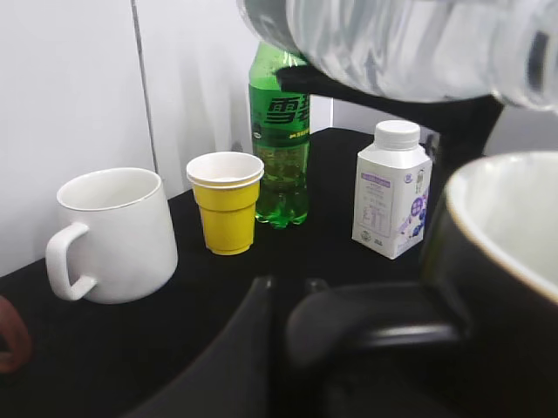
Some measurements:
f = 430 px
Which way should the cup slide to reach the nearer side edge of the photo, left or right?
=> left
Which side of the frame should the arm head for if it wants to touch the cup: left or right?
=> left
